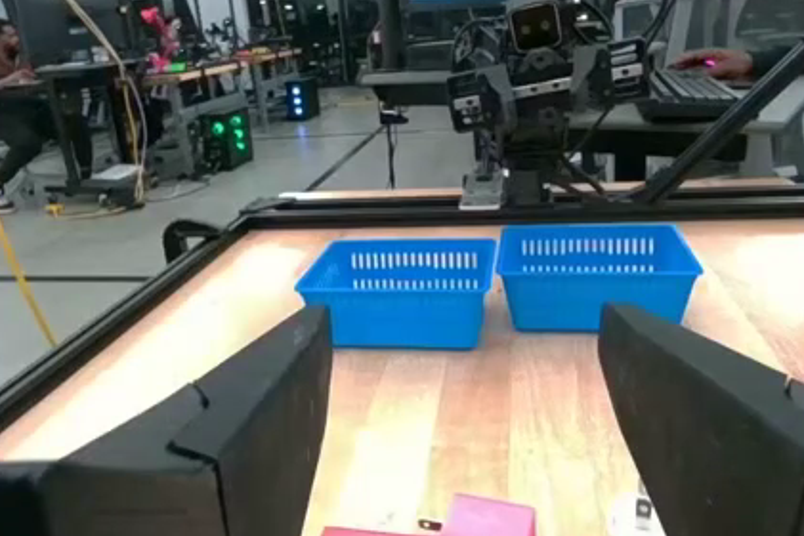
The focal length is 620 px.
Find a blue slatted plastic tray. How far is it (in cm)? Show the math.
Position in the image: (650, 275)
Endpoints: (503, 278), (696, 278)
Size in the image = 696 - 503 = 193 px
Real size ≈ 13.9 cm
Distance = focal length · real size / size in the image = 620 · 13.9 / 193 = 44.7 cm
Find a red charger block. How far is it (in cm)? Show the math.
Position in the image: (491, 525)
Endpoints: (445, 523), (533, 523)
Size in the image = 533 - 445 = 88 px
Real size ≈ 4.1 cm
Distance = focal length · real size / size in the image = 620 · 4.1 / 88 = 28.9 cm
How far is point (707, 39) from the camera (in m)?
1.522
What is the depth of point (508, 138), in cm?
73.3
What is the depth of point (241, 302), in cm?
60.2
